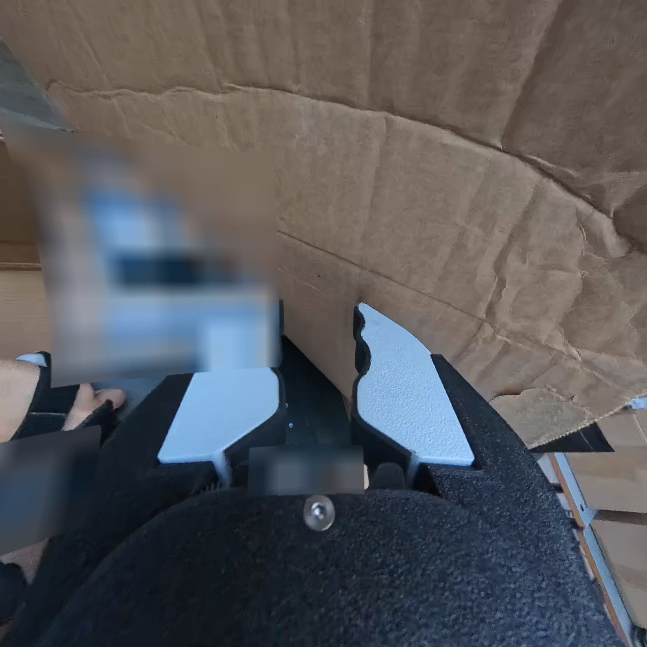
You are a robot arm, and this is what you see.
Depth check: is the spot at pixel 609,300 in front of the spot at pixel 593,531 from the camera's point of view? Answer yes or no. Yes
Estimate the distance between the camera and the metal rail seen at 574,507. [mm] Tell me briefly. Roughly 1487 millimeters.
How far into the scene is the spot at pixel 569,586, counting from the camera (mm)? Tell me briefly. I'd say 44 millimeters.
How far do you reckon the spot at pixel 8,387 is from the metal rail seen at 574,507 (mm)? Tell me briefly. approx 2273 millimeters
How far off is the spot at pixel 8,387 from whoever took this picture (mm)? Tell me briefly. It's roughly 208 millimeters from the lens.
Estimate how far from the lens the spot at pixel 215,435 is. [mm] Tell me briefly. Somewhere near 65 millimeters.
